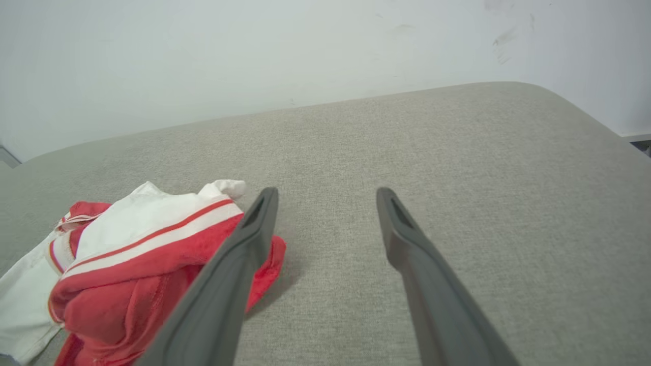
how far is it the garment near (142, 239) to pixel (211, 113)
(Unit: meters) About 0.546 m apart.
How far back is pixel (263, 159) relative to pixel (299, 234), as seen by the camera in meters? Just about 0.092 m.
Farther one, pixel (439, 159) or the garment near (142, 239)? It would be pixel (439, 159).
